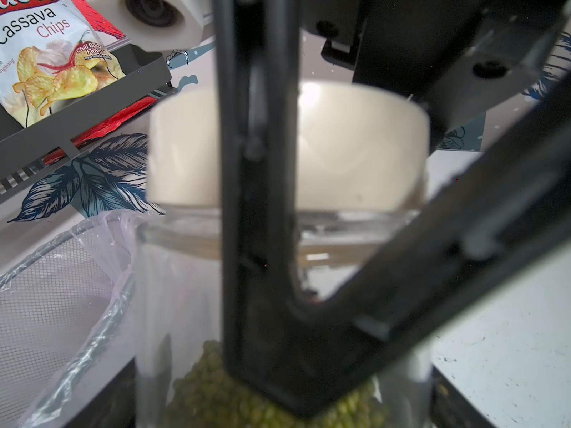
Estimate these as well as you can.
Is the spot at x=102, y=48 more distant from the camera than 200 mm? yes
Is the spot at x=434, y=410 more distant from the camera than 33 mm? yes
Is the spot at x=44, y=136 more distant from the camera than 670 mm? no
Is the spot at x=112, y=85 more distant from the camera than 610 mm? no
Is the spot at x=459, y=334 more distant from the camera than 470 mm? no
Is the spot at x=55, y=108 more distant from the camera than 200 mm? yes
